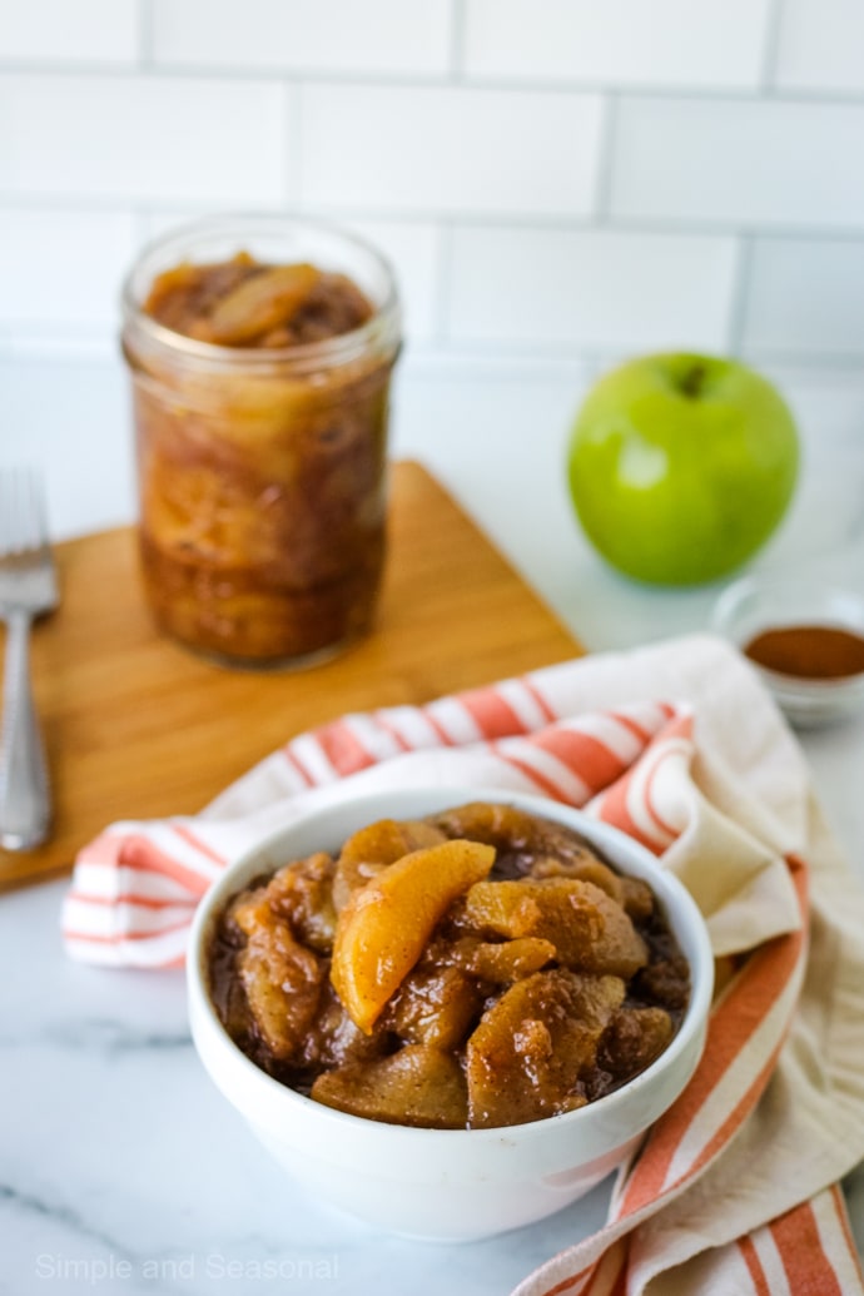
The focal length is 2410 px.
Input: Measure longest side of the glass mason jar.
A. 7 cm
B. 4 cm
C. 26 cm
D. 14 cm
Output: D
Input: What's farther from the viewpoint: the bowl rim @ [443, 800] or the green apple?
A. the bowl rim
B. the green apple
Output: B
Input: What's the glass mason jar's width?
A. 8 cm
B. 15 cm
Output: A
Input: What's the real length of the bowl rim @ [443, 800], longest dimension?
A. 20 cm
B. 12 cm
C. 33 cm
Output: B
Input: Distance of the glass mason jar from the lens?
A. 34 cm
B. 73 cm
Output: B
Input: I'm curious how long the apple pie filling @ [451, 969] is.
A. 23 cm
B. 11 cm
C. 48 cm
D. 5 cm
Output: B
Input: For this image, determine the depth of the apple pie filling @ [451, 969].
A. 189 cm
B. 102 cm
C. 351 cm
D. 55 cm
Output: D
Input: Quick check: the green apple wider than 4 cm?
A. No
B. Yes
Output: B
